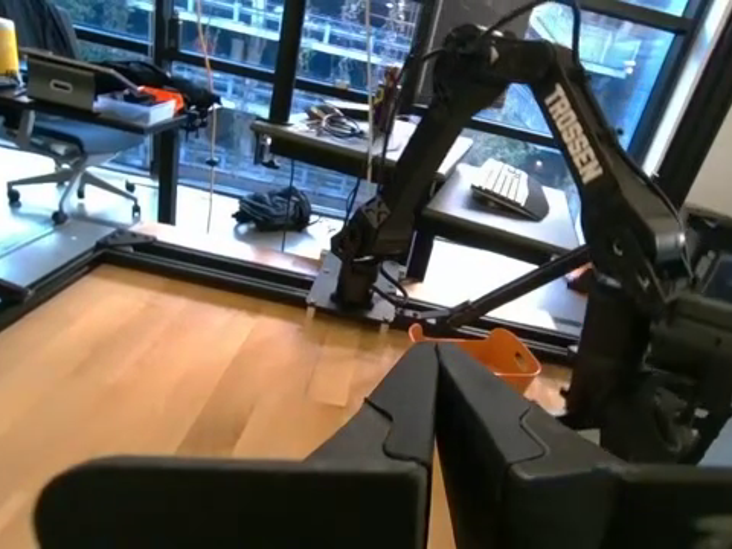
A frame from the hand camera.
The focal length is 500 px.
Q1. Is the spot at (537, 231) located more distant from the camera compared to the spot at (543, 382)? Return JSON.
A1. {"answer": true}

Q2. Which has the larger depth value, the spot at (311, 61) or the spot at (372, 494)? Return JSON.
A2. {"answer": "spot at (311, 61)"}

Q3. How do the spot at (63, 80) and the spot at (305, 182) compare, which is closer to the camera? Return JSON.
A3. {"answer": "spot at (63, 80)"}

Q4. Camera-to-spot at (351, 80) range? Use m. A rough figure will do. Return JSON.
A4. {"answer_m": 3.2}

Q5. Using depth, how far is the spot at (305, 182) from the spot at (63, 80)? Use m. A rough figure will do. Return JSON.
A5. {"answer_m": 1.7}

